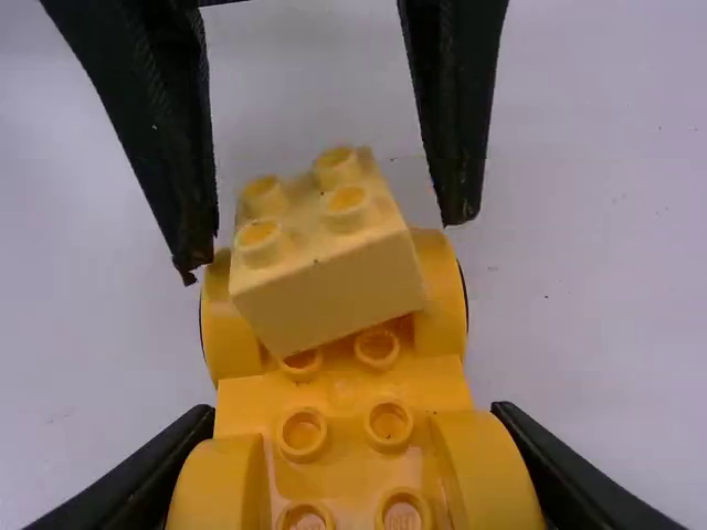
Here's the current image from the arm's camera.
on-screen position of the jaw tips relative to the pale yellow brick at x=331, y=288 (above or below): Below.
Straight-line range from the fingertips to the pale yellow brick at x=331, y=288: 3.6cm.
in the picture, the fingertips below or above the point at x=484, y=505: Above.
